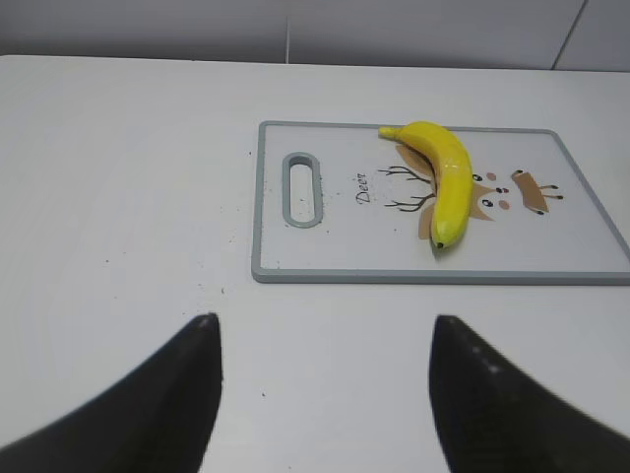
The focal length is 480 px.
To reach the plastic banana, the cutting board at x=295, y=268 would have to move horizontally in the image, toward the right.
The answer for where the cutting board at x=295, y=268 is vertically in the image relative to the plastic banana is down.
